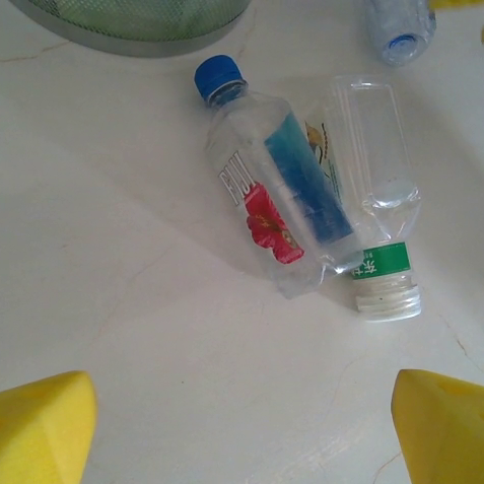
The in-plane displacement between the gripper axis and the blue cap at (219, 70) amounts to 0.014 metres to the left and 0.061 metres up.
For the fingertips to be even with the blue label at (291, 152), the arm must advance 0.172 metres.
In its own frame, the gripper should go toward the blue label at (291, 152) by 0.030 metres to the right and 0.017 metres up.
As far as I can tell, the blue-capped bottle at (304, 240) is 0.229 metres from the camera.
